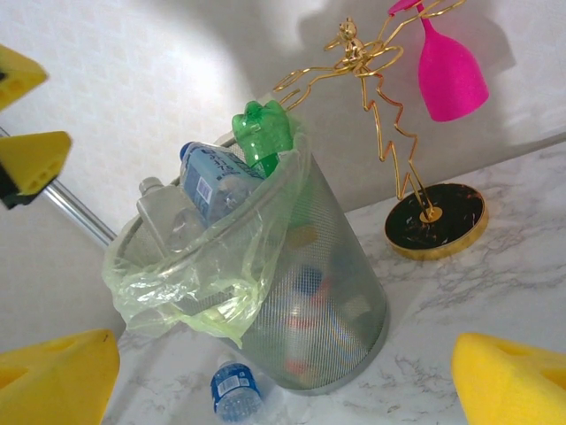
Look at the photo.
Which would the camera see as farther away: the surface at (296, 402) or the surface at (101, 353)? the surface at (296, 402)
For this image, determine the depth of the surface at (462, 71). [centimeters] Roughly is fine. 46 cm
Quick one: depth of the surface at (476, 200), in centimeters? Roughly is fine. 52 cm
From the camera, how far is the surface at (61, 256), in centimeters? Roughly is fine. 88 cm
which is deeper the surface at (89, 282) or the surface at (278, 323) the surface at (89, 282)
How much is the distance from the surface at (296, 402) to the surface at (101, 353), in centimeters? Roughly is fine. 43 cm
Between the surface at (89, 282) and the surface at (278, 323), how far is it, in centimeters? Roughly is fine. 76 cm
